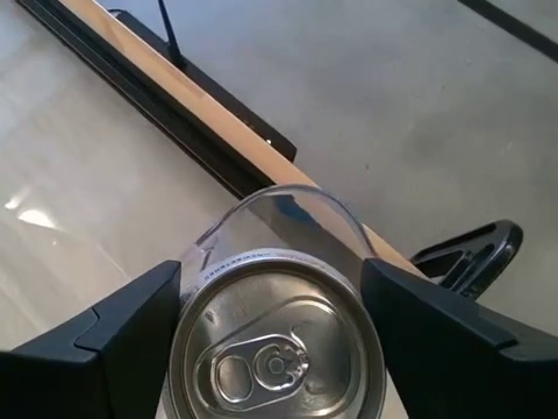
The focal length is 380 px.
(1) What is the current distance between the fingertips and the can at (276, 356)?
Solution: approx. 22 millimetres
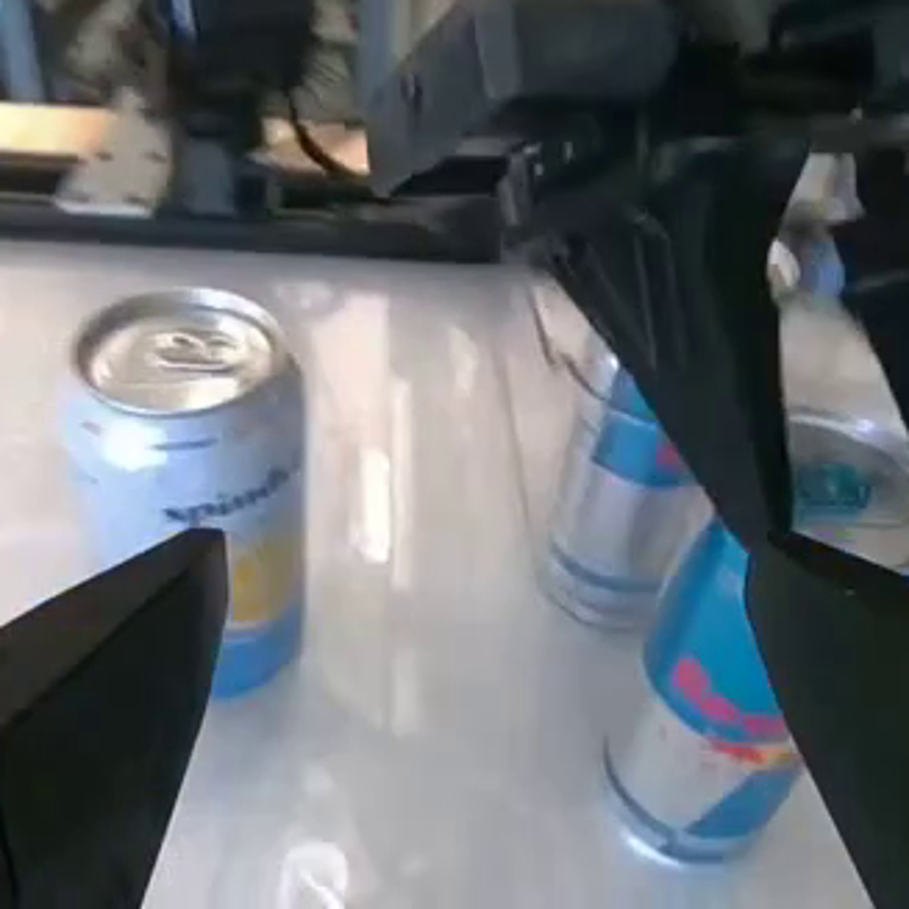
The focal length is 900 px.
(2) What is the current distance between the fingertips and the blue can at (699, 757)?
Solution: approx. 150 millimetres
